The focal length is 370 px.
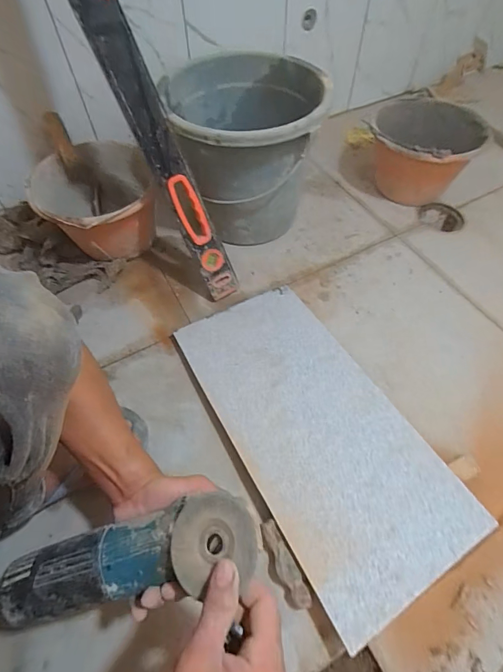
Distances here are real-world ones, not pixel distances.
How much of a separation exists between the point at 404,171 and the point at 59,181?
0.743 metres

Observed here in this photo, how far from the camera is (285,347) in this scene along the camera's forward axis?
652 mm

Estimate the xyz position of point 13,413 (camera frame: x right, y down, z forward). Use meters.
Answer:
(-0.127, 0.040, 0.204)

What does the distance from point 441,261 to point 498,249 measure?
0.460 feet

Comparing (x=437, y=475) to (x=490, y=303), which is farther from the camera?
(x=490, y=303)

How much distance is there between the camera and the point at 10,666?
0.458 metres

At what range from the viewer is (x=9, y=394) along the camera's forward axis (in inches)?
7.82

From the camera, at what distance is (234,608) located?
30.0 cm

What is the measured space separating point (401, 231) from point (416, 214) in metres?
0.096

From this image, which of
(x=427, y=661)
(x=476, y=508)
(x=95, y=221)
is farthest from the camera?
(x=95, y=221)

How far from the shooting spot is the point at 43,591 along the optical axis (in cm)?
35.9

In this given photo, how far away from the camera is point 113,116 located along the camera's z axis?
2.594 ft

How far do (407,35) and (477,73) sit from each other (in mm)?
262

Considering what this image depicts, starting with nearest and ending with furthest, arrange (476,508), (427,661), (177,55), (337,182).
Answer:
(427,661) < (476,508) < (177,55) < (337,182)

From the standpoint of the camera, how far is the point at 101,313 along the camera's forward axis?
725mm

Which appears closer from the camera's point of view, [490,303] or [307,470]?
[307,470]

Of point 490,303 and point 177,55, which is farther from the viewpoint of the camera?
point 177,55

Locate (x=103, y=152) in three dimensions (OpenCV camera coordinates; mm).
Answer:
(-308, -386, 749)

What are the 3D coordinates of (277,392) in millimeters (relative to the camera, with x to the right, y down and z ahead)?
(42, 85, 597)

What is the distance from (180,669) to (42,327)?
24.3 cm

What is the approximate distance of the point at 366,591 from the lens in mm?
454

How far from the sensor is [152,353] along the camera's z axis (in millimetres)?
672

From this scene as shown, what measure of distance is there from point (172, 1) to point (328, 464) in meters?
0.918
